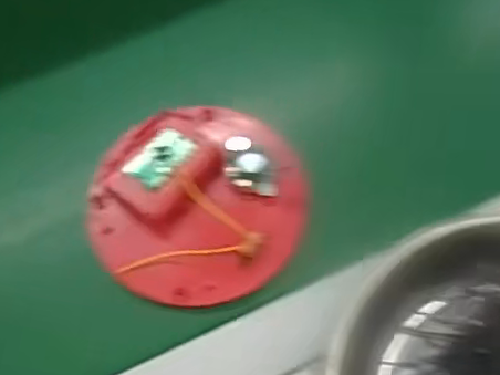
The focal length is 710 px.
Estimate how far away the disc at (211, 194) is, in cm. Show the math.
Endpoints: (88, 202), (309, 202)
True size ~ 13.0 cm
Apparent size = 309 - 88 = 221 px
Depth = focal length * true size / apparent size = 710 * 13.0 / 221 = 41.8 cm
